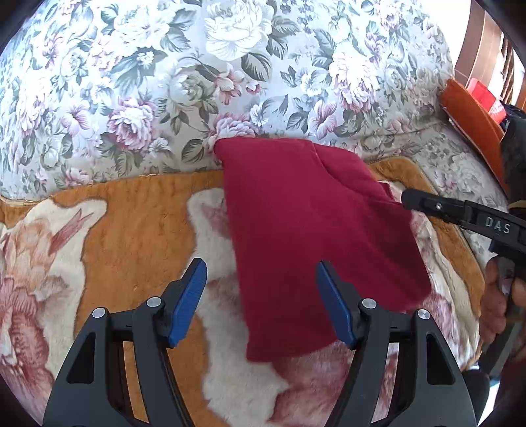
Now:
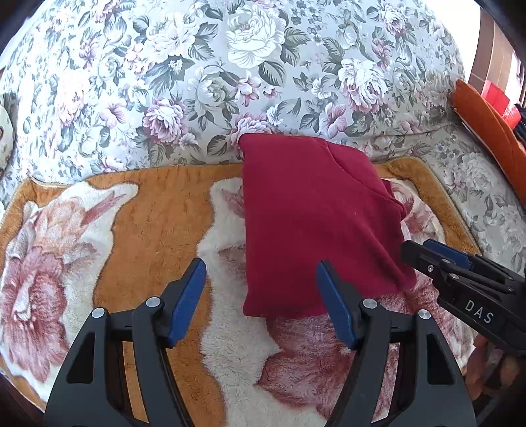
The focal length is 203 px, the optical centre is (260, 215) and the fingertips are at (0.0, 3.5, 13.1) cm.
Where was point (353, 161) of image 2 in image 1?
[344, 164]
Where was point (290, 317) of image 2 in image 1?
[295, 351]
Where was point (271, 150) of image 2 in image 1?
[255, 154]
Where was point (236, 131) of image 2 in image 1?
[214, 133]
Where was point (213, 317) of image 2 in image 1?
[213, 361]
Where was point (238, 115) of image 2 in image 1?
[216, 115]
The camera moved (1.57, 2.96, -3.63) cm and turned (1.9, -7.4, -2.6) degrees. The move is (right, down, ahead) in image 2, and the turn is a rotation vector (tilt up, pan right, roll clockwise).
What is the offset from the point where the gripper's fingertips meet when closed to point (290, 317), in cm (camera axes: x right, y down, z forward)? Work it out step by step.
Match in image 1: (295, 351)
Lens distortion: too large to triangulate
Estimated depth ≈ 15.6 cm
Right of the camera ≈ 2.6 cm
Down from the camera ≈ 8.7 cm
Offset = (right, down, depth) − fingertips = (2.6, 8.7, 15.6) − (0.0, 3.5, 13.1) = (2.6, 5.2, 2.5) cm
Would closing now pinch that exact spot? no
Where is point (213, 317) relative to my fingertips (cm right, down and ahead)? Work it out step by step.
Match in image 1: (213, 361)
Lens distortion: too large to triangulate
Estimated depth ≈ 17.0 cm
Right of the camera ≈ -4.4 cm
Down from the camera ≈ 9.7 cm
Offset = (right, down, depth) − fingertips = (-4.4, 9.7, 17.0) − (0.0, 3.5, 13.1) = (-4.4, 6.2, 3.9) cm
Would closing now pinch that exact spot? no
